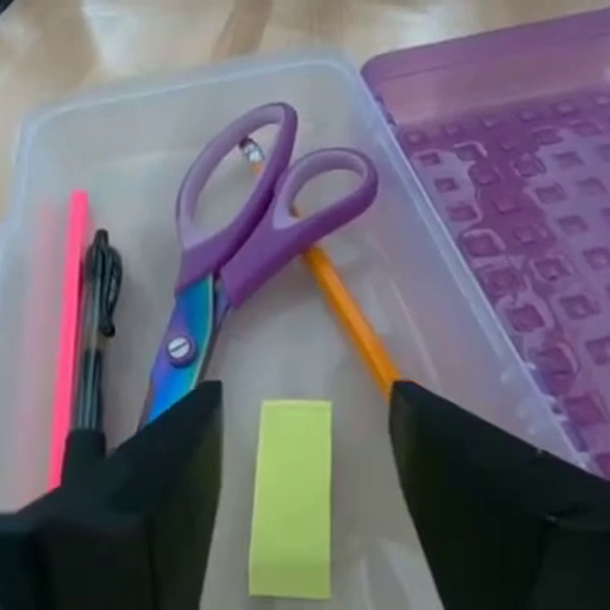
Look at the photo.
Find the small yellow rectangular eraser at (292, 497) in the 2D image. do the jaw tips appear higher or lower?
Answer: Higher
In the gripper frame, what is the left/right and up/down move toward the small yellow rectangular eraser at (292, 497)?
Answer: 1 millimetre left, 36 millimetres down
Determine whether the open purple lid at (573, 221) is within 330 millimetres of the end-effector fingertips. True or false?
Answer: True
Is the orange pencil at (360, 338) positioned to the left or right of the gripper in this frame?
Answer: Right
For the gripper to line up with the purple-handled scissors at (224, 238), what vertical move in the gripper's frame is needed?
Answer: 13 millimetres up
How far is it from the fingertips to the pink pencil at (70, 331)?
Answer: Roughly 100 millimetres
